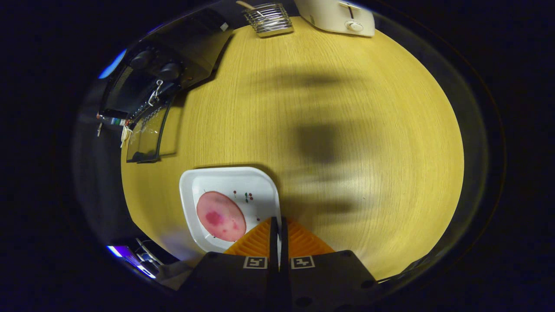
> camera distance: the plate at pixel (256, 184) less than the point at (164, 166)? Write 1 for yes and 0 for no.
1
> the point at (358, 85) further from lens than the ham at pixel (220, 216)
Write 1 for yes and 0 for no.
0
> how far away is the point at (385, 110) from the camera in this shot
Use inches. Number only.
4.7
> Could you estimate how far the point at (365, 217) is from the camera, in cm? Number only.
11.9
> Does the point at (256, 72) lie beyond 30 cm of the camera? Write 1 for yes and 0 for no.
0
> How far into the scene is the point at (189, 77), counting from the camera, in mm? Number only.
152
